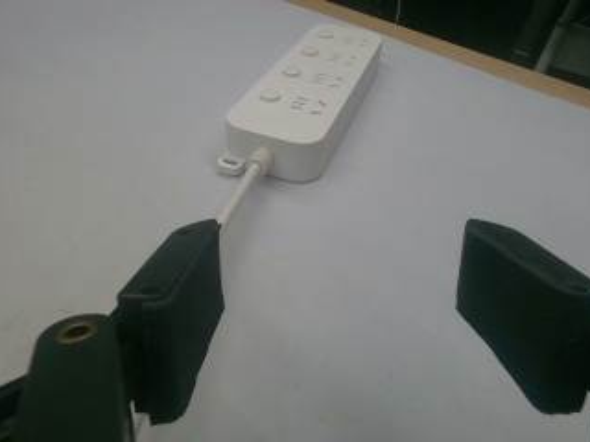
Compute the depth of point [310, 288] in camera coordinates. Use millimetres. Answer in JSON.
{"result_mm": 202}

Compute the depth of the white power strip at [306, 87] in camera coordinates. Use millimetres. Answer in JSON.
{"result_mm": 289}

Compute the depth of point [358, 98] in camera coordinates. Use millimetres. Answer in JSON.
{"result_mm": 318}

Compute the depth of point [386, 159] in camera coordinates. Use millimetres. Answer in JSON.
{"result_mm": 286}

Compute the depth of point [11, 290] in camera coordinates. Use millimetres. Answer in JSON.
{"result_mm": 190}

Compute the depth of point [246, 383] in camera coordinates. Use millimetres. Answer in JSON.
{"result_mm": 166}

